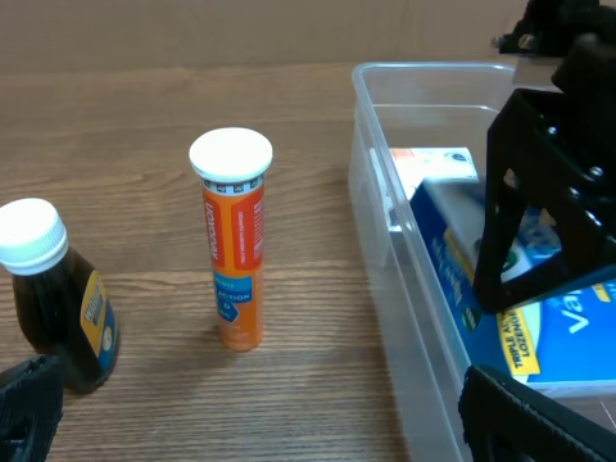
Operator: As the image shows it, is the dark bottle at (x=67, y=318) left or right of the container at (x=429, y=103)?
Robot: Left
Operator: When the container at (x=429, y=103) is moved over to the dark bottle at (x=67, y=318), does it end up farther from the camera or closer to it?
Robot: Closer
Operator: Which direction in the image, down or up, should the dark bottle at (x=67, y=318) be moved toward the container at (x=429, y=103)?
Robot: Up
